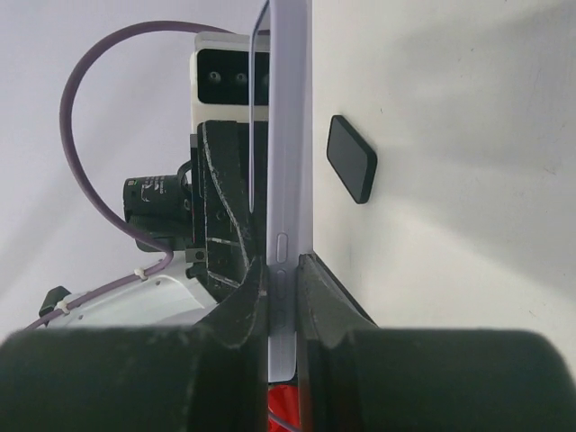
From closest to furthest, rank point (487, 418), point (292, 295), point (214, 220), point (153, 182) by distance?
1. point (487, 418)
2. point (292, 295)
3. point (214, 220)
4. point (153, 182)

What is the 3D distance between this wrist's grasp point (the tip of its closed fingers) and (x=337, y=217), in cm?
41.1

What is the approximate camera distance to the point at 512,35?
8.98 inches

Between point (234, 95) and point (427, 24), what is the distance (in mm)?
203

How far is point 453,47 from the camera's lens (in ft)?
0.924

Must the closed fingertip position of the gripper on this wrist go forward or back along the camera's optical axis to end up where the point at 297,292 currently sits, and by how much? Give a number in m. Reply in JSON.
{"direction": "back", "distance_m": 0.043}

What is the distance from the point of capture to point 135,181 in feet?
0.956

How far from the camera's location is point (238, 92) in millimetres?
229

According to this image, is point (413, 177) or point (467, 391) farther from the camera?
point (413, 177)

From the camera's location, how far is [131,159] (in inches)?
27.62

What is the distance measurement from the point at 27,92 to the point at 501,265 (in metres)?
0.779

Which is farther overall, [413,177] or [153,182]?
[413,177]

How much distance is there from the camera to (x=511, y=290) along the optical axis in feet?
0.783

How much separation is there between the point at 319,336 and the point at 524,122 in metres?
0.230

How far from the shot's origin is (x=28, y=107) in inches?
25.00

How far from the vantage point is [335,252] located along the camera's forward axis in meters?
0.575

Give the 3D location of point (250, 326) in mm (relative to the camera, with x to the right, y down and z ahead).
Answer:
(-8, 24, 75)

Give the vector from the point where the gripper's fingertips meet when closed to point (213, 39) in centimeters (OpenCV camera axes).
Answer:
(-4.6, -12.7, 6.9)

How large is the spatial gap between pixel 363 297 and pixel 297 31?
412 millimetres

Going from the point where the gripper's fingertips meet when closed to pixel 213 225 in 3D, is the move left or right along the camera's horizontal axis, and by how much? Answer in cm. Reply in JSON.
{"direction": "left", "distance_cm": 4.5}

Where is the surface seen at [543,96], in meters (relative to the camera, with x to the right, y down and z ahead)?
(0.155, -0.071, 0.210)

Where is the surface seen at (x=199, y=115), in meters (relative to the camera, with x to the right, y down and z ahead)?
(-0.059, -0.065, 0.229)

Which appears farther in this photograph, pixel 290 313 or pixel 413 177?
pixel 413 177

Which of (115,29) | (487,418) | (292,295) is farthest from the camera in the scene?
(115,29)

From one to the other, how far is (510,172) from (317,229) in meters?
0.445

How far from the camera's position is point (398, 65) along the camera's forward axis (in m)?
0.361

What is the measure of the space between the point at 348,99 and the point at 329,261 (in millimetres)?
270
